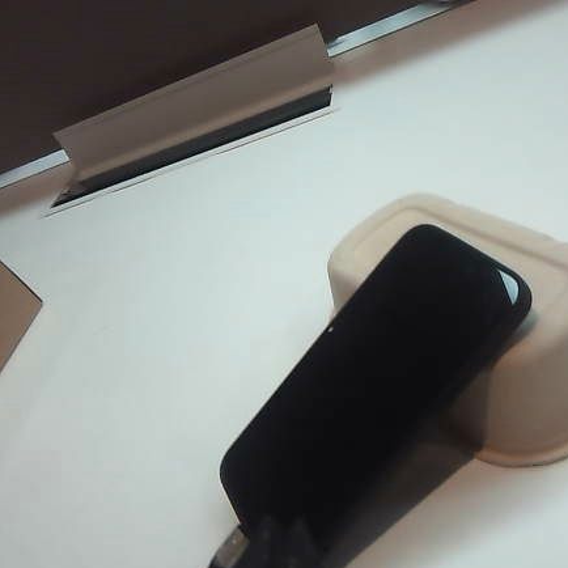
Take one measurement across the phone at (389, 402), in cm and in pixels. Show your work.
Actual size ≈ 14.0 cm
Endpoints: (295, 520), (500, 265)
Size in the image = √((500 − 295)² + (520 − 265)²) = 327 px
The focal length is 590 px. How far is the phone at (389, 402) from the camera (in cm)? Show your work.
Distance = focal length × actual size / size in the image = 590 × 14.0 / 327 = 25.3 cm
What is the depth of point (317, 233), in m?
0.467
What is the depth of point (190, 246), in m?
0.534
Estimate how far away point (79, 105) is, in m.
0.776
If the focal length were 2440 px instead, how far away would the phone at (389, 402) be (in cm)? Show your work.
Distance = focal length × actual size / size in the image = 2440 × 14.0 / 327 = 104.5 cm
